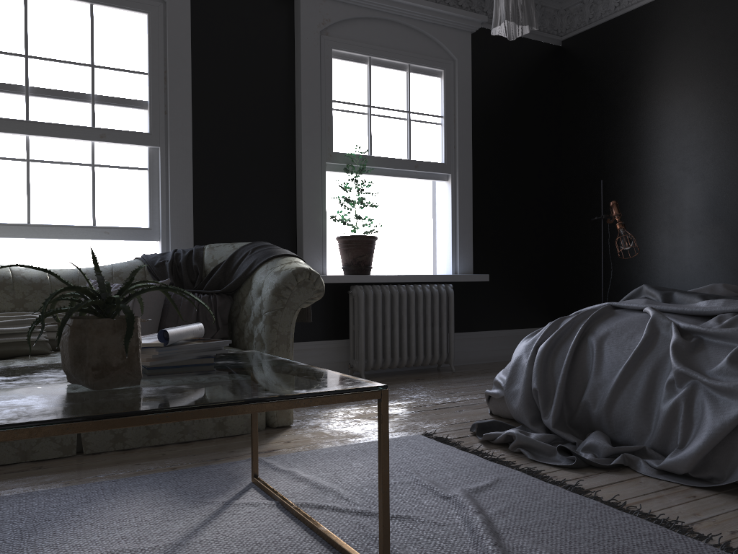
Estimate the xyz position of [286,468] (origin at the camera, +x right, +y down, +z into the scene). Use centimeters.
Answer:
(-37, 81, 289)

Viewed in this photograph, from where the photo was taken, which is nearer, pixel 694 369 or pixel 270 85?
pixel 694 369

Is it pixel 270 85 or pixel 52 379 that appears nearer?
pixel 52 379

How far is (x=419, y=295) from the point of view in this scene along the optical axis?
578 centimetres

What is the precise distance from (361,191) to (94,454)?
3.12 m

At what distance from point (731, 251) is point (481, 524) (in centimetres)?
450

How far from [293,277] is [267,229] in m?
1.80

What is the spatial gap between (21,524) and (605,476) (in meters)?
2.31

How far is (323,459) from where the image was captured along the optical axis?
3.06 metres

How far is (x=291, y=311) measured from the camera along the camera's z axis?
12.3 feet

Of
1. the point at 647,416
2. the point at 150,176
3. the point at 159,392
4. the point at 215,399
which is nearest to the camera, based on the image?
the point at 215,399

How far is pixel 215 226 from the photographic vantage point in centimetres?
523

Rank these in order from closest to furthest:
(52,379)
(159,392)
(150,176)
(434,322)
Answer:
(159,392), (52,379), (150,176), (434,322)

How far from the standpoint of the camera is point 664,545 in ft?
6.65

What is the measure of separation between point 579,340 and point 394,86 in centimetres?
344

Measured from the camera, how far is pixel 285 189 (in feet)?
18.1

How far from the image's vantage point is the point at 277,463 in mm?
2985

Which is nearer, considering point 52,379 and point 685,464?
point 52,379

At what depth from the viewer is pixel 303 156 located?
5.46m

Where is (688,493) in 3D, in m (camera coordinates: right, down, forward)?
(1.27, 0.81, 2.54)

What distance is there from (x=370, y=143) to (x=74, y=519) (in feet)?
14.1

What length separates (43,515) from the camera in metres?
2.35

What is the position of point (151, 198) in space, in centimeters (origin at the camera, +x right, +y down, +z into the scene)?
(-168, -71, 493)
